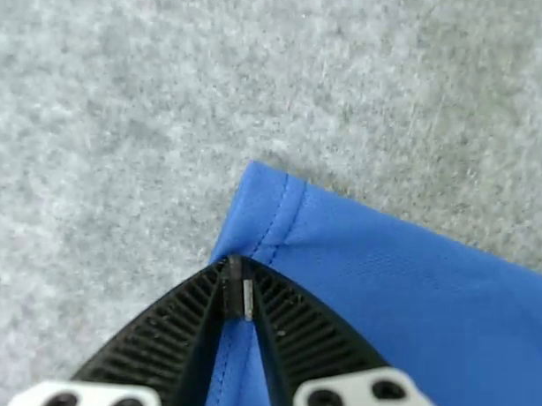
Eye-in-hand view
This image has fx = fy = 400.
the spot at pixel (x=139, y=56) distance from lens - 137 mm
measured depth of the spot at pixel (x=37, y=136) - 137 mm
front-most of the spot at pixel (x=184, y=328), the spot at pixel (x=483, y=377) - the spot at pixel (x=184, y=328)
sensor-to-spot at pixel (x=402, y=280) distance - 145 mm
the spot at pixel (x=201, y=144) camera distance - 141 mm
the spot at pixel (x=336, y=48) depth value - 141 mm
